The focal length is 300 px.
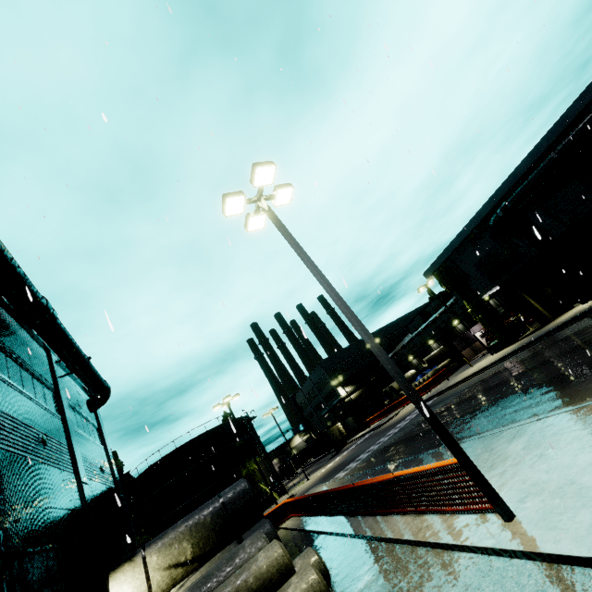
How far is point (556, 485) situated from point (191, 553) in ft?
39.9

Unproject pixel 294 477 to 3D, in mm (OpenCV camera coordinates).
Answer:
(-305, 39952, 65062)

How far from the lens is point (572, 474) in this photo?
5551 mm

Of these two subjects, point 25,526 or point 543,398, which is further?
point 543,398

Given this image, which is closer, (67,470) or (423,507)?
(423,507)

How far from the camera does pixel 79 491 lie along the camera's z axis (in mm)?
13578

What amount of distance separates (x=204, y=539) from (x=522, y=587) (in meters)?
11.2

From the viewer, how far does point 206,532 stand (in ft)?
38.2

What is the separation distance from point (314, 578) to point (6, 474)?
9.30 metres

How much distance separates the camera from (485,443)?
981 centimetres

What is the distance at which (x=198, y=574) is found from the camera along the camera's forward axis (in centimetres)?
1057

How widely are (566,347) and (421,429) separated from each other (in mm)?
10111

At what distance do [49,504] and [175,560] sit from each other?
4.94 m

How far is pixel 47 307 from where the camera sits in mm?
12719

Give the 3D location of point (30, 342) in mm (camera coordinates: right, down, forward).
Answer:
(-13444, 2370, 15016)

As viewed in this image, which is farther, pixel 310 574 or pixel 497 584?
pixel 310 574

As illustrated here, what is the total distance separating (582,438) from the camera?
21.0 feet

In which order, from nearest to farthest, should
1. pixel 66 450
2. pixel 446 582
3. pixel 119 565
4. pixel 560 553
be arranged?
pixel 560 553 → pixel 446 582 → pixel 119 565 → pixel 66 450

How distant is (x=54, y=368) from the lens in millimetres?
16344

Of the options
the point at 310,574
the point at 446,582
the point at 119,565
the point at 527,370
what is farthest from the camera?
the point at 527,370

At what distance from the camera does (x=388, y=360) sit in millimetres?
6902

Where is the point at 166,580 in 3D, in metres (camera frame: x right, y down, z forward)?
(-4.65, 10.25, 10.66)

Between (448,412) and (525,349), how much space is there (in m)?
8.60
